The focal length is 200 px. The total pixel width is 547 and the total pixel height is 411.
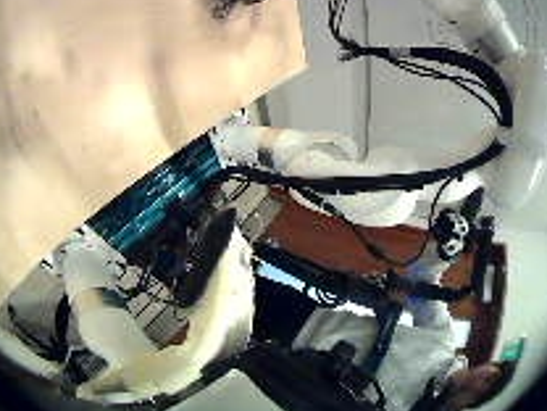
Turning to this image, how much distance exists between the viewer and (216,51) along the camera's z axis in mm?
305

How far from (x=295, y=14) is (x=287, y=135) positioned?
46.5 centimetres

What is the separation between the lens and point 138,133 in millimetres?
268

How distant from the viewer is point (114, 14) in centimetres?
13.9

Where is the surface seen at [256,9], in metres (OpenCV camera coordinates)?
(-0.044, -0.461, 0.320)

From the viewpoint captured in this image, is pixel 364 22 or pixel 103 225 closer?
pixel 103 225

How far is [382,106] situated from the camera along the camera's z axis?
3.026ft

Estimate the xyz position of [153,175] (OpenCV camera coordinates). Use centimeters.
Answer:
(-24.3, -4.6, 37.1)

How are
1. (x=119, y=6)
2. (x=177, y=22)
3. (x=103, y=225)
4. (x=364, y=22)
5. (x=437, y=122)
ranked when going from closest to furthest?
(x=119, y=6)
(x=177, y=22)
(x=103, y=225)
(x=364, y=22)
(x=437, y=122)

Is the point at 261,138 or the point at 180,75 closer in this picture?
the point at 180,75

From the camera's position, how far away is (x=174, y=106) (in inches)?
11.74

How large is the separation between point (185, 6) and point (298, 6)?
34.64 inches

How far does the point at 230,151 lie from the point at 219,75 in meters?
0.183

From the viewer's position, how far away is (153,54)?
0.221 meters

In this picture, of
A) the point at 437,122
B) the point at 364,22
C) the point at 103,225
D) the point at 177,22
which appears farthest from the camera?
the point at 437,122

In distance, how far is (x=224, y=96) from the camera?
373 mm

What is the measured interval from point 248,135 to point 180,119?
0.521ft

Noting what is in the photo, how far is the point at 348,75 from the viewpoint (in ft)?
2.883

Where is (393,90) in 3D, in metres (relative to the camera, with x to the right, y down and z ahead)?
(0.647, -0.548, 0.822)

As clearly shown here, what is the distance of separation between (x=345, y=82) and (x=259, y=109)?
0.721 meters

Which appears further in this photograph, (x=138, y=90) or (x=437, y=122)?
(x=437, y=122)

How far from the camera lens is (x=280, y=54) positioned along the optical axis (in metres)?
0.455

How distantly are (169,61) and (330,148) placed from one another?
0.328 metres
